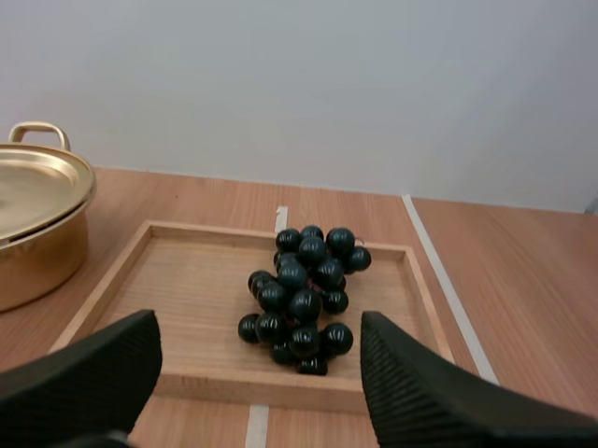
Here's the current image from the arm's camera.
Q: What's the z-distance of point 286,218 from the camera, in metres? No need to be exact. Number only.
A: 0.42
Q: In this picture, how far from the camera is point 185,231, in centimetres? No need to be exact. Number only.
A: 34
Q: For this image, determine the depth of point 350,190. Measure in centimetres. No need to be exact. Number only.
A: 49
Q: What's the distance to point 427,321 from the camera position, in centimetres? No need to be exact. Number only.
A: 28
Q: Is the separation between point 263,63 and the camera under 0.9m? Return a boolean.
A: true
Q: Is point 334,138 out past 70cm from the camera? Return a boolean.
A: false
